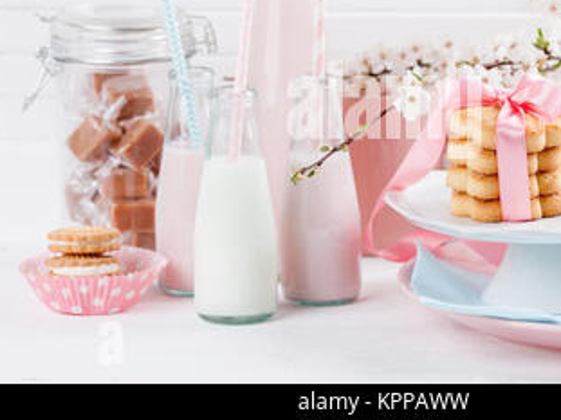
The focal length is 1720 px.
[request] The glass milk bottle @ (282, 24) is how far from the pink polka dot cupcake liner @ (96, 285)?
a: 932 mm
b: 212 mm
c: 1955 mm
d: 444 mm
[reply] b
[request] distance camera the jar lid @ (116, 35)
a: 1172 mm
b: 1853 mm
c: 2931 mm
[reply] a
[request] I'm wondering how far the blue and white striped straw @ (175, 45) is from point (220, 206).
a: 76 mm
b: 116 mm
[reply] b
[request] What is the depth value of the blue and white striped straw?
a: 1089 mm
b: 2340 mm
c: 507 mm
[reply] a
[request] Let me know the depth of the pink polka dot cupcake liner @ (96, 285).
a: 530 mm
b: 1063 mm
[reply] b
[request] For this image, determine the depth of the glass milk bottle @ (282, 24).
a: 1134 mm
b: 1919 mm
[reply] a
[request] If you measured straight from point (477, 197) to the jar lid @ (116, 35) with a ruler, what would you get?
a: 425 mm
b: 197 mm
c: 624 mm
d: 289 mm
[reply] d
